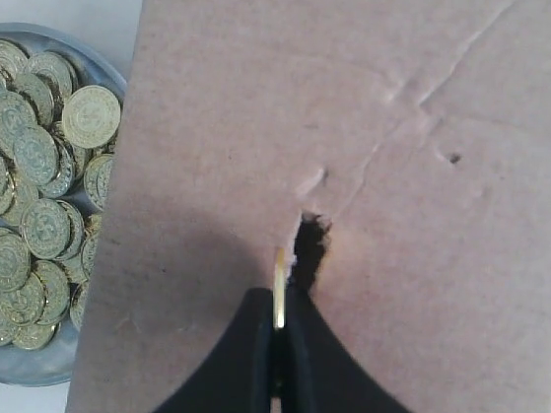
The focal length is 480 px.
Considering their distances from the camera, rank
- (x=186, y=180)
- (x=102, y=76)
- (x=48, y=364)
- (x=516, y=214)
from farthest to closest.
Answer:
1. (x=48, y=364)
2. (x=102, y=76)
3. (x=186, y=180)
4. (x=516, y=214)

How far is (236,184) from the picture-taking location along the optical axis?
13.8cm

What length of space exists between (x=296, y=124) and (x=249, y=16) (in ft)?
0.107

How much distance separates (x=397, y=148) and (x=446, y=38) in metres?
0.029

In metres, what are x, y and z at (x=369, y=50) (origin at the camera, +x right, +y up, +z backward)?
(0.024, 0.040, -0.124)

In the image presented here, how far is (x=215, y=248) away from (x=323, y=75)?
2.26 inches

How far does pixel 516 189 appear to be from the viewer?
0.385ft

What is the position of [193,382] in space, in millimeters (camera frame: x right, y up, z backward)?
(-13, -27, -77)

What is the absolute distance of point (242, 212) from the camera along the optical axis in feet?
0.452

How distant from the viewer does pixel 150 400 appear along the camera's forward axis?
5.95 inches

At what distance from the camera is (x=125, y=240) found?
14.9 centimetres

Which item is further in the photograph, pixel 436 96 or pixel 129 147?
pixel 129 147

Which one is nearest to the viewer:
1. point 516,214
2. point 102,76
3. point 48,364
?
point 516,214

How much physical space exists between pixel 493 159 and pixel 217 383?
8.4 centimetres

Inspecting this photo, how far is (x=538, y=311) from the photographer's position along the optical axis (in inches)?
4.65

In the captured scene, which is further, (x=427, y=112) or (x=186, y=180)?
(x=186, y=180)

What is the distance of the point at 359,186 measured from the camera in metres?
0.128

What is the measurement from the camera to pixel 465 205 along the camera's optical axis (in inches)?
4.75

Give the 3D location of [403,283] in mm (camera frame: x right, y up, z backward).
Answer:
(33, -20, -127)

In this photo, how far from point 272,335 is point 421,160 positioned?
58mm

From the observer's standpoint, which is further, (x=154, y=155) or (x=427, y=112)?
(x=154, y=155)

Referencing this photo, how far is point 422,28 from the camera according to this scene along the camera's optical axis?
120mm
